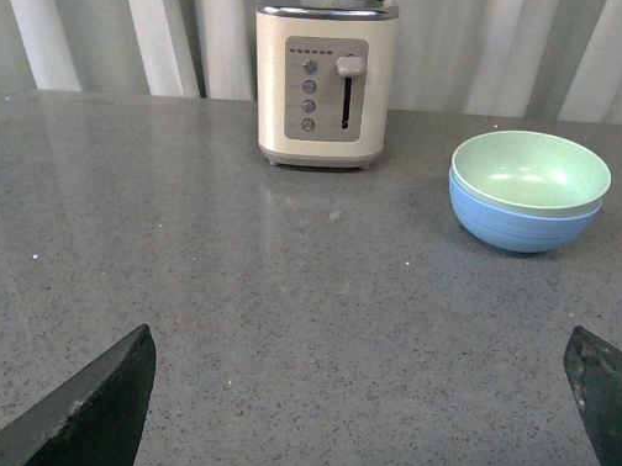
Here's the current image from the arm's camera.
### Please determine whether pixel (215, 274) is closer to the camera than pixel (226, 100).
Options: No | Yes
Yes

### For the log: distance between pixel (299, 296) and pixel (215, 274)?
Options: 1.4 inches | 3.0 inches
3.0 inches

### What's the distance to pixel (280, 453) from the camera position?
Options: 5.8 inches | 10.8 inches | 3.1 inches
10.8 inches

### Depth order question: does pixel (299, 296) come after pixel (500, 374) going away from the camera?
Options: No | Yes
Yes

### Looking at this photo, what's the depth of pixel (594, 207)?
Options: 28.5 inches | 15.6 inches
15.6 inches

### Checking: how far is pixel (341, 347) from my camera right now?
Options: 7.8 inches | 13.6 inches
13.6 inches

